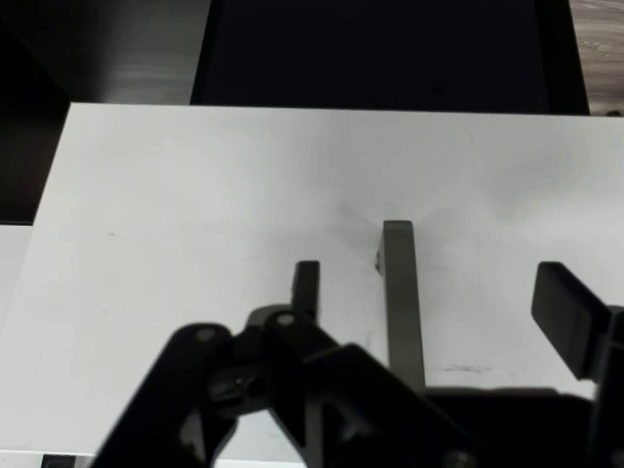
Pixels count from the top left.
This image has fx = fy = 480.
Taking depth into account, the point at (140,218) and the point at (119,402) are 3.3 inches apart.
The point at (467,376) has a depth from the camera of 7.4 inches.
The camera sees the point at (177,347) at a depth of 4.2 inches.
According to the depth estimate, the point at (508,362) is 7.5 inches from the camera.
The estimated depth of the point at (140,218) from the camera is 9.1 inches.
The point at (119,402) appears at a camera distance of 7.7 inches.
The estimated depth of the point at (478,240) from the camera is 8.4 inches.
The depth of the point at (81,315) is 8.4 inches.
